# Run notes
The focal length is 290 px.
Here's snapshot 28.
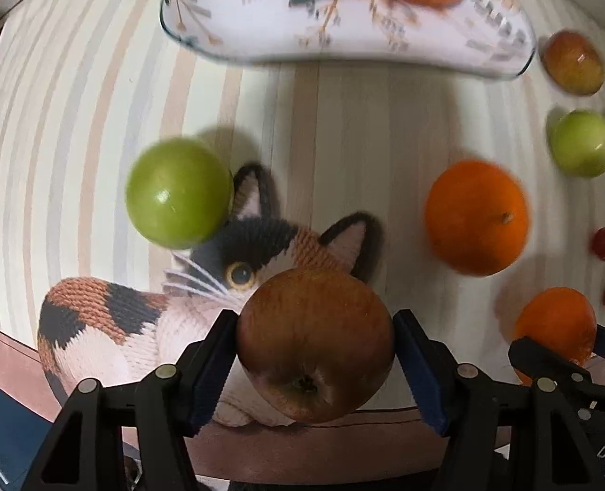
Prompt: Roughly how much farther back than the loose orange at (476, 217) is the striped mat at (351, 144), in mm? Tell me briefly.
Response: Around 41 millimeters deeper.

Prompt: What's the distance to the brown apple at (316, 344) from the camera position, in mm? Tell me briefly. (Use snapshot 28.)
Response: Around 84 millimeters.

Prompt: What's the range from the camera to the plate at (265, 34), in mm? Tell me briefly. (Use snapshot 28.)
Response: About 144 millimeters.

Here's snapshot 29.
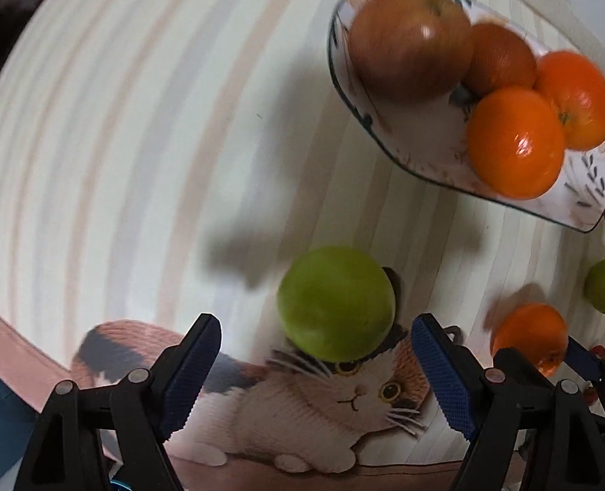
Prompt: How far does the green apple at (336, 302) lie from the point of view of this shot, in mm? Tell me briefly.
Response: Looks like 110 millimeters.

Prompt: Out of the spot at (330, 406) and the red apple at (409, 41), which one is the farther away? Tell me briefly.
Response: The spot at (330, 406), by depth.

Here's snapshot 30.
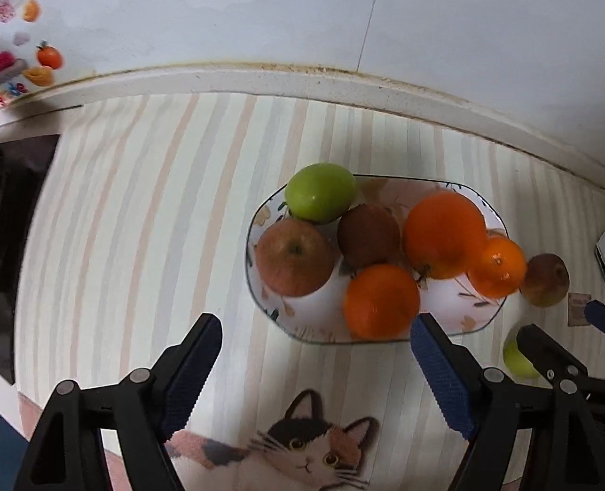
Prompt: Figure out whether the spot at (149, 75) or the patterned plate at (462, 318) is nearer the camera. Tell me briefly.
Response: That's the patterned plate at (462, 318).

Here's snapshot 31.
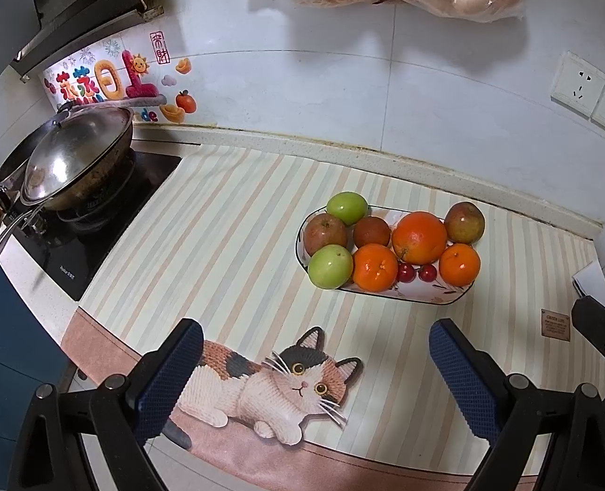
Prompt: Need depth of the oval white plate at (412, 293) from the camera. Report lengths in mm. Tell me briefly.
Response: The depth is 383 millimeters.

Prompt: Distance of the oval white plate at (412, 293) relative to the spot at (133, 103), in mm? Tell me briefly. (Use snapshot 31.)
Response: My estimate is 800 millimeters.

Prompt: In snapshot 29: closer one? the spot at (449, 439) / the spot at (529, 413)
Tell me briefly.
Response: The spot at (529, 413) is closer to the camera.

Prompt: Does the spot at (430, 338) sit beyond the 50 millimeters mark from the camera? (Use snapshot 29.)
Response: yes

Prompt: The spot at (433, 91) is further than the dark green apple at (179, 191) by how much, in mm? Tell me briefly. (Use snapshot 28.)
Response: The spot at (433, 91) is farther by 50 millimeters.

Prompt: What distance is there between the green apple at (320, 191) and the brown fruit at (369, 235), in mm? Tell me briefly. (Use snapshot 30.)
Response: ~52 millimeters

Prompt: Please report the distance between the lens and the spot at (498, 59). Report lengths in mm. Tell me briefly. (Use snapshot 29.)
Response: Around 109 millimeters.

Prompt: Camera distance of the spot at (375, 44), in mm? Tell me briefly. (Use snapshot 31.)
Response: 347 millimeters.

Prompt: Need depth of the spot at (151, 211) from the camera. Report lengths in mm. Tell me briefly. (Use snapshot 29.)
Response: The spot at (151, 211) sits about 154 millimeters away.

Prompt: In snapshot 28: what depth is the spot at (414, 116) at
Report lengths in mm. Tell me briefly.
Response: Somewhere near 156 millimeters.

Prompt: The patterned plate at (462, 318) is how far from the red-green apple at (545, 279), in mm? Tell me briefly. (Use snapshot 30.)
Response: About 113 millimeters.

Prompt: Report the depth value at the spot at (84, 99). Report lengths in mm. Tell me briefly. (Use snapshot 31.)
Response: 659 millimeters or so.

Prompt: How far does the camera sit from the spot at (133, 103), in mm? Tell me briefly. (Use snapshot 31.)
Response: 617 millimeters, roughly.

